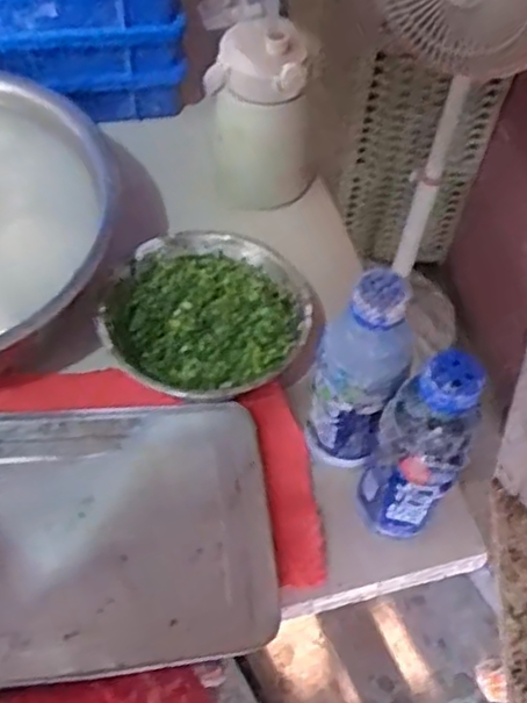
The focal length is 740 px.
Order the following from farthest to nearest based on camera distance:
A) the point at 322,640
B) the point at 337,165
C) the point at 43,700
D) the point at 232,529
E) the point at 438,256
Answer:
the point at 438,256 > the point at 337,165 > the point at 322,640 > the point at 232,529 > the point at 43,700

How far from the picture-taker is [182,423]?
0.68 metres

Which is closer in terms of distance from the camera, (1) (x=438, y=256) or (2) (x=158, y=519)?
(2) (x=158, y=519)

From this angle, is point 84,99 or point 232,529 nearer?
point 232,529

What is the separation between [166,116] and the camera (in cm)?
92.0

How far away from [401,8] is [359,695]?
796mm

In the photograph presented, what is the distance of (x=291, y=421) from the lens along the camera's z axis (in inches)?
27.34

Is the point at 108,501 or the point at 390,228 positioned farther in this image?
the point at 390,228

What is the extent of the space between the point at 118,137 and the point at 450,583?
26.41 inches

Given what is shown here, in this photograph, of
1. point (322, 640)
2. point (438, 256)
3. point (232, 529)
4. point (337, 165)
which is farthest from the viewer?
point (438, 256)

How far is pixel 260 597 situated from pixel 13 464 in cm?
25.0

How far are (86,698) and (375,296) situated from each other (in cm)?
37.8

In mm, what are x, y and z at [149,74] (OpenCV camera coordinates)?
(-128, -308, 871)

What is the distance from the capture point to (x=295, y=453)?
0.66 m

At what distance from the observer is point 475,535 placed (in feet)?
2.04

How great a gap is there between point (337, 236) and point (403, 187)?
27.51 inches

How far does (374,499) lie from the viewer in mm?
586

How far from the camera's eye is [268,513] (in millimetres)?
624

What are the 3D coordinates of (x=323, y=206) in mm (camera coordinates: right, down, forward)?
(69, -163, 864)

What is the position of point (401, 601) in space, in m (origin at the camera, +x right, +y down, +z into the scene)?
(0.166, 0.301, 0.870)

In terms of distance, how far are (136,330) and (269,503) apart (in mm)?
213

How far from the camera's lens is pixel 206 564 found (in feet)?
1.96

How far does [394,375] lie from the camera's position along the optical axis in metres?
0.55
